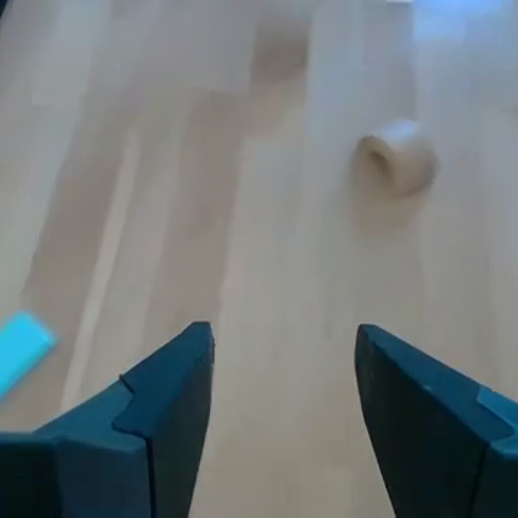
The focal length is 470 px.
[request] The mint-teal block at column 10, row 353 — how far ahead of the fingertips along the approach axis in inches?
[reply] 6.6 inches.
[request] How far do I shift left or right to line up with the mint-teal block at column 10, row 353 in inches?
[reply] Left: 6.4 inches.
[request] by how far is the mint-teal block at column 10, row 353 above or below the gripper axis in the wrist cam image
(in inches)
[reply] Down: 4.0 inches.
